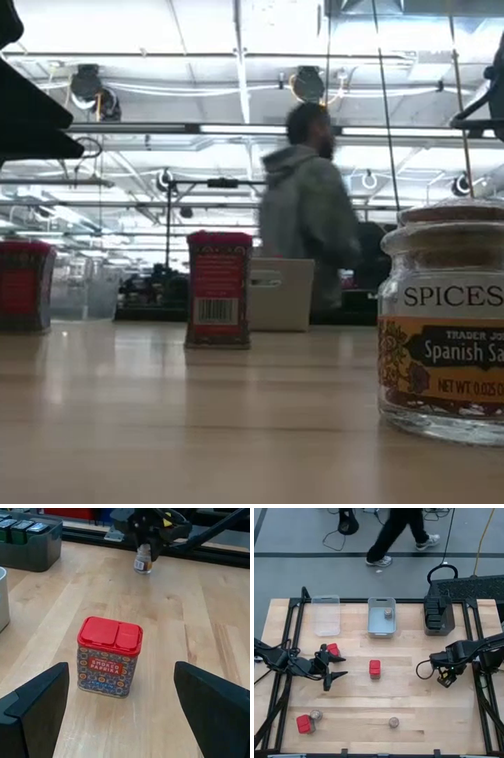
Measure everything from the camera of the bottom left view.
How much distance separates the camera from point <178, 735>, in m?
0.248
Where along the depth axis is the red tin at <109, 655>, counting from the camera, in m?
0.229
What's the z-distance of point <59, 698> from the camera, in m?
0.089
